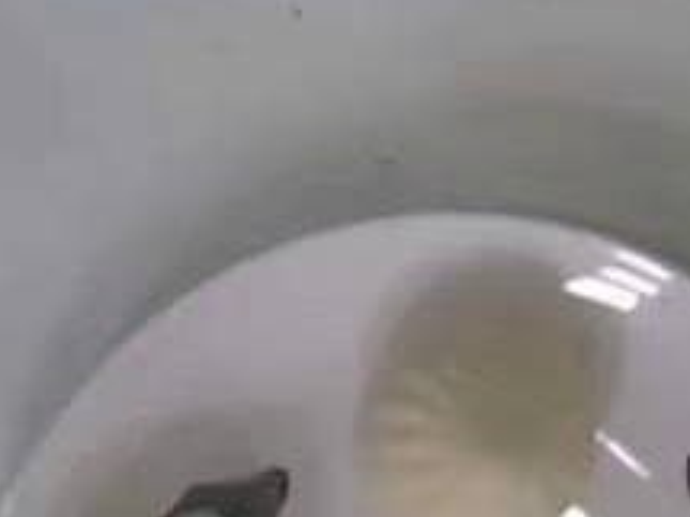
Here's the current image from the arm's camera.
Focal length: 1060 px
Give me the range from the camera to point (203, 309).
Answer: 0.350m
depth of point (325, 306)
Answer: 0.354m
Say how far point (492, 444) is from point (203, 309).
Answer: 0.103m
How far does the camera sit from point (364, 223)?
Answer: 0.347m
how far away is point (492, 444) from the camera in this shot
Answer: 0.323m
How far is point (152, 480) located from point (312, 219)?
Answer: 0.103m
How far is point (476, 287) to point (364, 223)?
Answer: 0.043m
